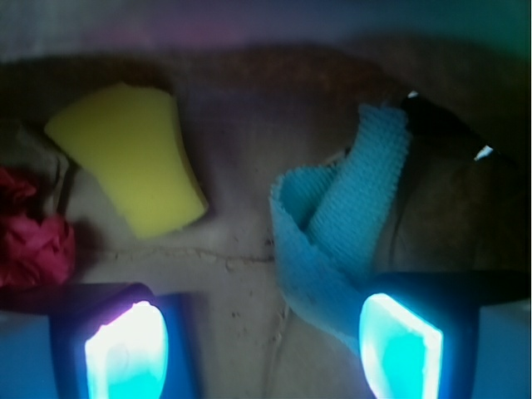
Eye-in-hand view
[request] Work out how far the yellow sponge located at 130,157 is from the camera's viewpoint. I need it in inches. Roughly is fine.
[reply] about 4 in
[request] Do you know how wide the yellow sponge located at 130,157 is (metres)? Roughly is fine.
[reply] about 0.04 m
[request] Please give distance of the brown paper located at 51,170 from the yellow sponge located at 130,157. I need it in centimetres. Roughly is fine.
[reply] about 4 cm
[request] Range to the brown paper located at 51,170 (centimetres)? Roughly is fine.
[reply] about 11 cm
